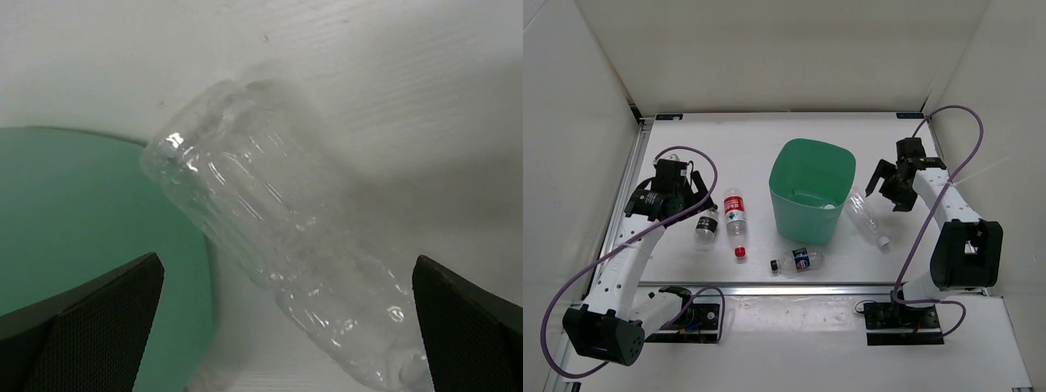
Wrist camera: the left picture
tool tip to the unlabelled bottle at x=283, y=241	11 cm.
